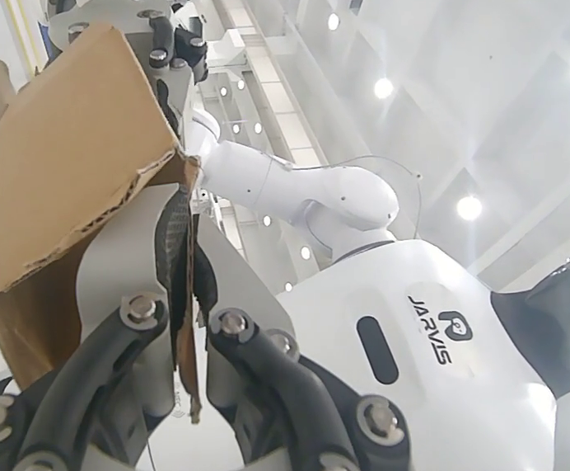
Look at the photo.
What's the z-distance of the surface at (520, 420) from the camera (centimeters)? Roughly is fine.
42 cm
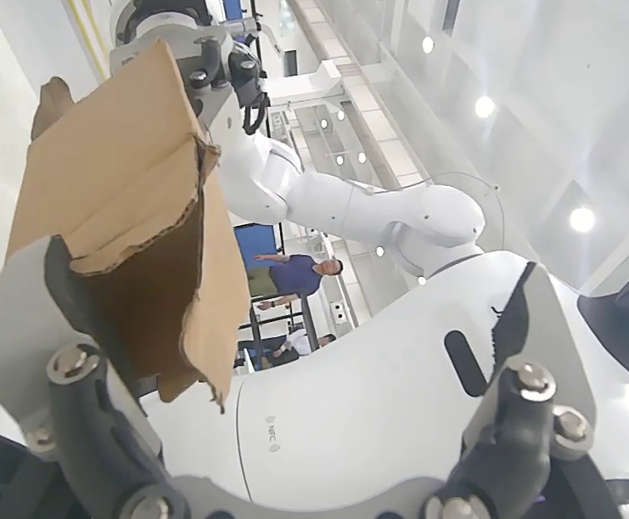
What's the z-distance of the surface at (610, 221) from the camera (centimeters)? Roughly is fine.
398 cm
